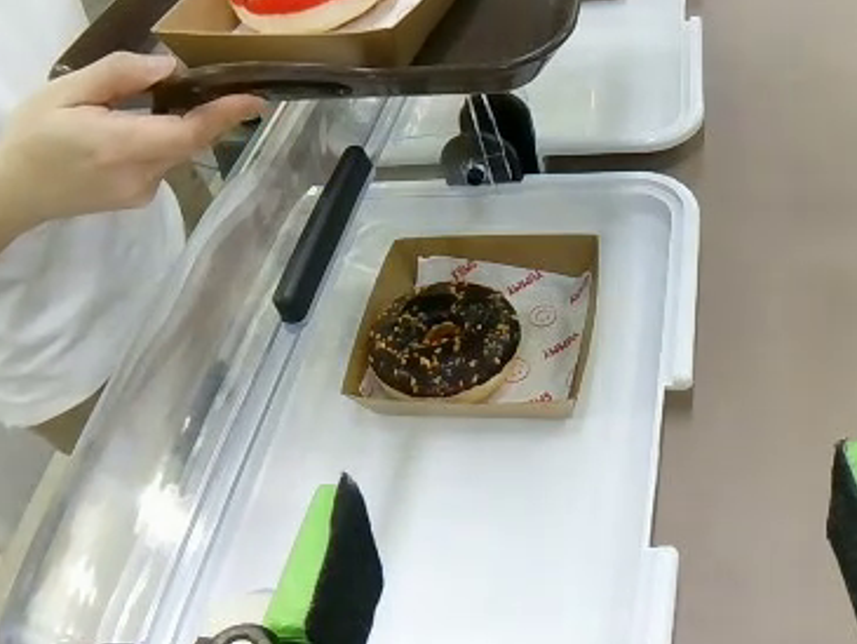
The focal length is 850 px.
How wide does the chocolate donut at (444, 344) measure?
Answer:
Approx. 0.091 m
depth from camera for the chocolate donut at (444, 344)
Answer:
Approx. 0.506 m
